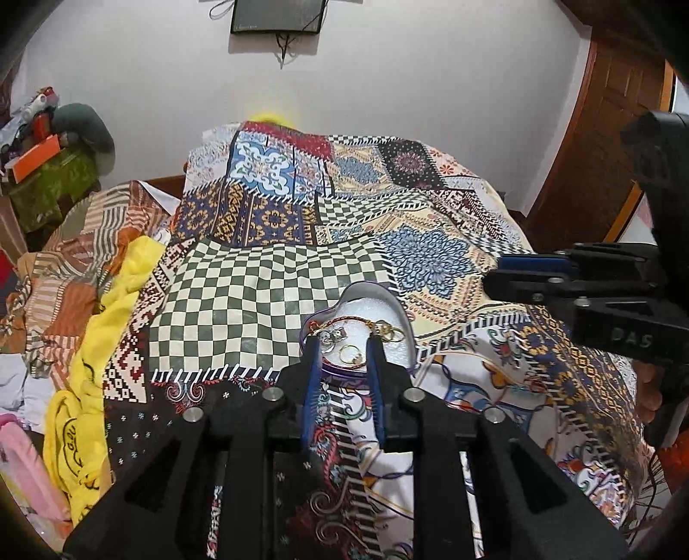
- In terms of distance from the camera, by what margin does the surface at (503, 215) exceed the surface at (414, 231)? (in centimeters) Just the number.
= 20.7
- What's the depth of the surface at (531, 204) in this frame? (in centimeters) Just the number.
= 177.8
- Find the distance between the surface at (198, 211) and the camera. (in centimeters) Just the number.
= 38.1
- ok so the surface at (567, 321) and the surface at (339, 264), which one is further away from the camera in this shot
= surface at (339, 264)
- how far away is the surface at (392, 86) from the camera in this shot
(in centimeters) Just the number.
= 108.8
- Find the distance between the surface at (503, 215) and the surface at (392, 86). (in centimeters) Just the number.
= 98.0
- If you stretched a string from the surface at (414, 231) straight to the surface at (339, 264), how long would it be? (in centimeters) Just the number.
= 14.0
